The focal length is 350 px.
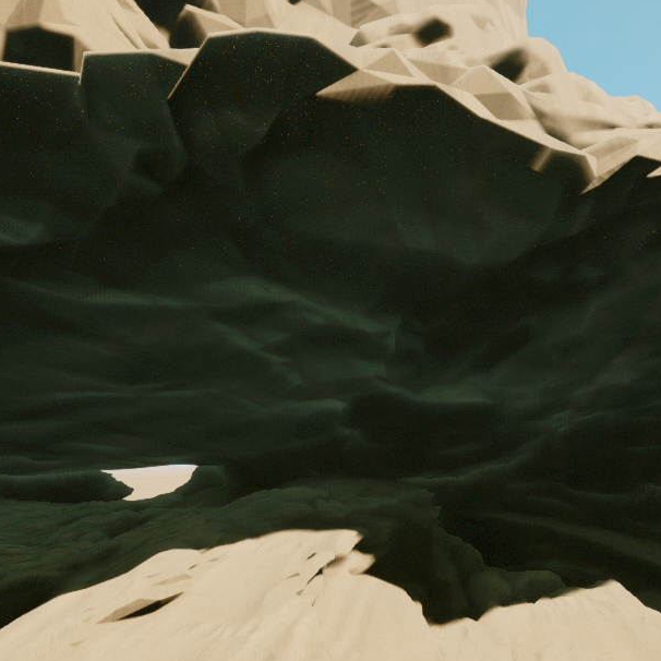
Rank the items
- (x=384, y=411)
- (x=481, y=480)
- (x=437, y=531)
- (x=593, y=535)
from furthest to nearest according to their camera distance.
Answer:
(x=481, y=480) > (x=593, y=535) > (x=384, y=411) > (x=437, y=531)

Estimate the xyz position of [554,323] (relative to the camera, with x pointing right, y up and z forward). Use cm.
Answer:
(421, 13, 652)

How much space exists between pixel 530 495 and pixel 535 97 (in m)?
12.9

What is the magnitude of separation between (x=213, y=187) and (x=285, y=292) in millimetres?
1949

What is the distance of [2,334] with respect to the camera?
5159 mm

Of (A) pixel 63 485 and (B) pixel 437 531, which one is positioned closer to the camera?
(B) pixel 437 531

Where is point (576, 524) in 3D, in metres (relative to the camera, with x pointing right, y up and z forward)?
(8.45, -6.66, 11.98)

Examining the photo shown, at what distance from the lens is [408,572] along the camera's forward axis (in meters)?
6.21

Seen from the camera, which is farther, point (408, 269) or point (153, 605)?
point (408, 269)

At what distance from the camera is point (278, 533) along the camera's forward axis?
563 centimetres

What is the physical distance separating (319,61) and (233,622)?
20.2 ft

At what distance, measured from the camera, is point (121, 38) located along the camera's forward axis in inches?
380

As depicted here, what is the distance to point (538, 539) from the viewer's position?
11.4 metres

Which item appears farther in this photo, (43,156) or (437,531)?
(437,531)

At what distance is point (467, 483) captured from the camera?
13.5 m

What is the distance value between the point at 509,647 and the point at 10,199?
9003mm

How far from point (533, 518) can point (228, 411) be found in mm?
11072

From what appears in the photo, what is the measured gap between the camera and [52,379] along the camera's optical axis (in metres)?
6.31

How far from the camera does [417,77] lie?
4212 mm

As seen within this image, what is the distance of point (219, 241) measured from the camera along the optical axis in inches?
179

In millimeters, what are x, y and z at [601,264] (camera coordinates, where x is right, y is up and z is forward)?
(4473, 1088, 5711)

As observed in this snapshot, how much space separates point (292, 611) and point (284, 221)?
4.72 metres

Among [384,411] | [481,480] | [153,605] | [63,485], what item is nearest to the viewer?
[153,605]
